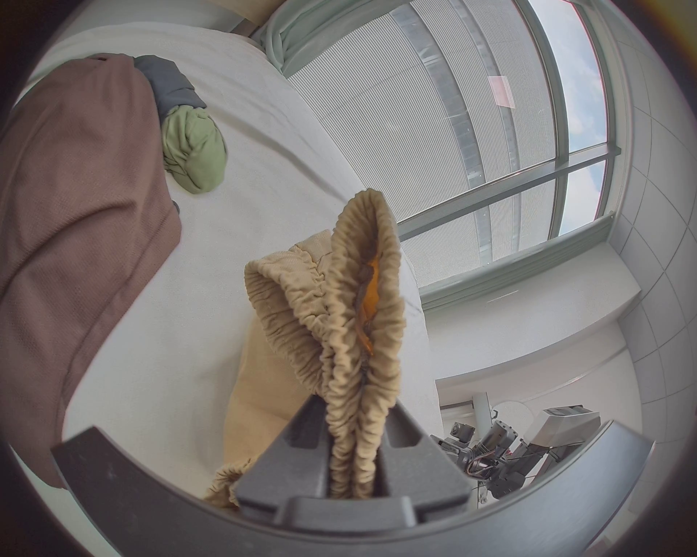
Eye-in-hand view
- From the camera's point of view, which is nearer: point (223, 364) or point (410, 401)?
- point (223, 364)
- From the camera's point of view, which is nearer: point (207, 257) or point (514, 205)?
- point (207, 257)
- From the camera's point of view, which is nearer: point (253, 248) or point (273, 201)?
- point (253, 248)
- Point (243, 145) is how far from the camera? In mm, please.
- around 277 mm
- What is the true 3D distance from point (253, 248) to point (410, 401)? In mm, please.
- around 613 mm
